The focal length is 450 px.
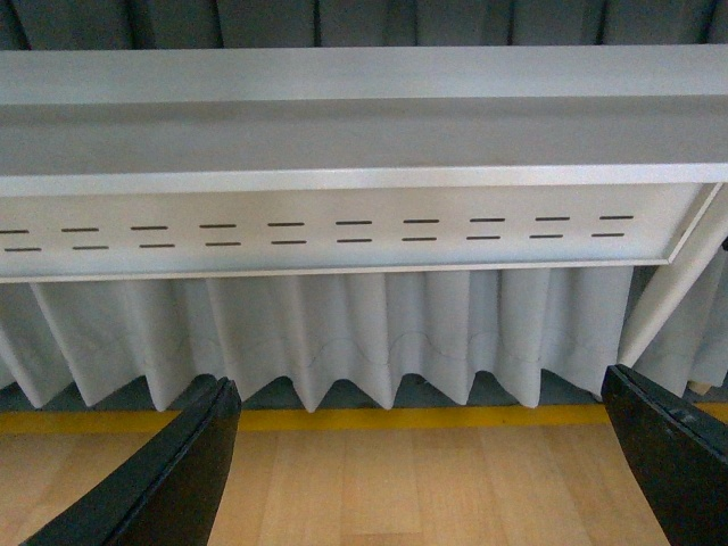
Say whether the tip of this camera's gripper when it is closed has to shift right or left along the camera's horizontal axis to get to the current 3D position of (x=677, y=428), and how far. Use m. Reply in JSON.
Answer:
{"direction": "right", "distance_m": 0.046}

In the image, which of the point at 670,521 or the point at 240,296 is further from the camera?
the point at 240,296

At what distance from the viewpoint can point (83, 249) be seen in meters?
0.598

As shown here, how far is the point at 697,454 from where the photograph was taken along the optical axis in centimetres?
7.3

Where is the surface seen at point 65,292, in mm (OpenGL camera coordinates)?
(-497, -24, -746)

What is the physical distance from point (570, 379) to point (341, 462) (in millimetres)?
399

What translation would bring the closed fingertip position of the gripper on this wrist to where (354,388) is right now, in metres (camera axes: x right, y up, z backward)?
(-0.026, -0.175, -0.711)

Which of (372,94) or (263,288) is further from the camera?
(263,288)

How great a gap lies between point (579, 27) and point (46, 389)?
952mm

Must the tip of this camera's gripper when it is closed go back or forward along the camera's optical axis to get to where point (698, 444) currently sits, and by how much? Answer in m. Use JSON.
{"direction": "back", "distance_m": 0.028}

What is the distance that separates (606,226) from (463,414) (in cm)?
39.5

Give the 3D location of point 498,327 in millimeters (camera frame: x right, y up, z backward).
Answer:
(235, -85, -793)

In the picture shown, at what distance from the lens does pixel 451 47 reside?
0.512 m

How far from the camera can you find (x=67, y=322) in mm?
757

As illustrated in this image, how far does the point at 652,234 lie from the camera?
1.941ft

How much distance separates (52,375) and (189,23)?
61.8 centimetres

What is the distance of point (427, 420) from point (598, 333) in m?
0.318

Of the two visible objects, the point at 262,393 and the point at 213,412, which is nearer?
the point at 213,412

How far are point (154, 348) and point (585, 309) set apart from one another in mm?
696

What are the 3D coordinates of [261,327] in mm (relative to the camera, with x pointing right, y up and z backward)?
(-177, -83, -778)

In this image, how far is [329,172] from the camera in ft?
1.447

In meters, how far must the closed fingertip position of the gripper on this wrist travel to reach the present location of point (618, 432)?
0.047

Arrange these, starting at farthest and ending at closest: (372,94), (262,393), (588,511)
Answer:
(262,393) > (588,511) > (372,94)

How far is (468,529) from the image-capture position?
65.1 cm

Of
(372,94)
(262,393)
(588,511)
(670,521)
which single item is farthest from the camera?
(262,393)

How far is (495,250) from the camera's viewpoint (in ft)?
2.052

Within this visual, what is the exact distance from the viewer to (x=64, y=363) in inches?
30.86
